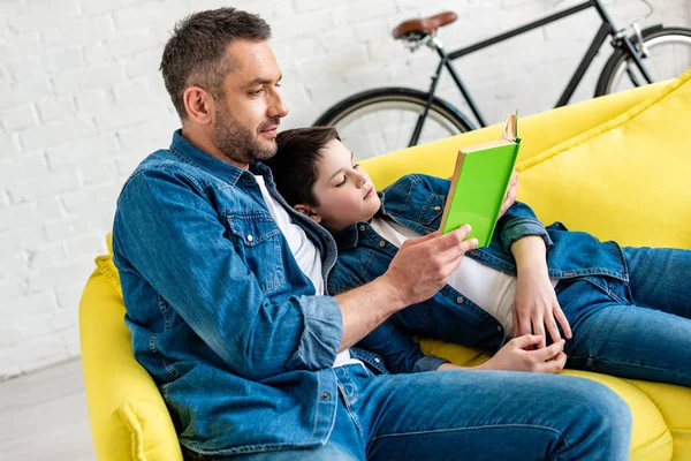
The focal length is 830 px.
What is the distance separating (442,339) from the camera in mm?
1772

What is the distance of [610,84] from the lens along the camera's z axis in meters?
3.45

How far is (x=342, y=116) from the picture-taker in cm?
346

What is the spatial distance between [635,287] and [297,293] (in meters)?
0.72

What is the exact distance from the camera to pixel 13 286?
3494 millimetres

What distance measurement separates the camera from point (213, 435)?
1.32m

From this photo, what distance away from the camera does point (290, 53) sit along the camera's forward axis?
11.7 feet

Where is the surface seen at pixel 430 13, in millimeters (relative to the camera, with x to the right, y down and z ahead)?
(372, -955, 3666)

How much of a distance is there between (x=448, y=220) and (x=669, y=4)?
2.99 metres

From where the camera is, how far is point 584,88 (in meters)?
3.92

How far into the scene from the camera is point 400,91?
3434 mm

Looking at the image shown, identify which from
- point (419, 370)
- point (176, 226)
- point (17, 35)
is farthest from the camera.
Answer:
point (17, 35)

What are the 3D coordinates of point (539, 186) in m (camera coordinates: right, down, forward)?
(0.46, -0.10, 1.96)

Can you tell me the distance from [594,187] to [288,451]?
3.35 ft

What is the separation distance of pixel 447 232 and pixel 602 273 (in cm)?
40

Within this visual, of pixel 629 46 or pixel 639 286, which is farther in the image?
pixel 629 46

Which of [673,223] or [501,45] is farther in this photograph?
[501,45]

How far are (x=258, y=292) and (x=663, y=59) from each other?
9.88 ft

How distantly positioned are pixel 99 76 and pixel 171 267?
232cm

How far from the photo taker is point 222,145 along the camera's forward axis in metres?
1.62

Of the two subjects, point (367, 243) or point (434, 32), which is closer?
point (367, 243)

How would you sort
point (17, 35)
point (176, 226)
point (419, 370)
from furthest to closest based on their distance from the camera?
point (17, 35) → point (419, 370) → point (176, 226)

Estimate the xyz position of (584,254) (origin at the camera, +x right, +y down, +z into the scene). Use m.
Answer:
(0.50, 0.05, 1.73)
